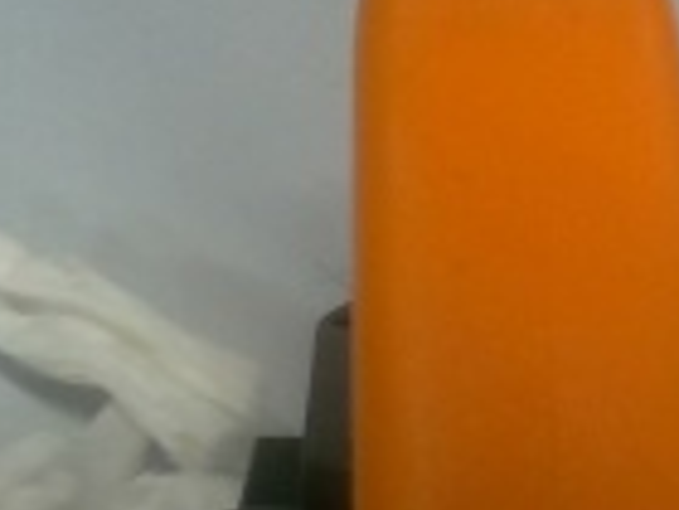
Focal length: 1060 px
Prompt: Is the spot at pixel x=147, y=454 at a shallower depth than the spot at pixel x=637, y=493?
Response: no

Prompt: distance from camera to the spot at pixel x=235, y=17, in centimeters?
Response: 16.8 cm

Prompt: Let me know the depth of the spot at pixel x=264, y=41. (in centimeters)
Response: 16.5 cm

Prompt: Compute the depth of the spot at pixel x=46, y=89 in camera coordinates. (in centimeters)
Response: 17.0 cm

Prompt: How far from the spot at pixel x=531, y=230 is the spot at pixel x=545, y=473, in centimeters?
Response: 1.7 cm

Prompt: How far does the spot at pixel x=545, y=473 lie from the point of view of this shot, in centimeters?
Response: 6.7 cm

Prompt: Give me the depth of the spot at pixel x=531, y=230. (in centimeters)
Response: 7.4 cm

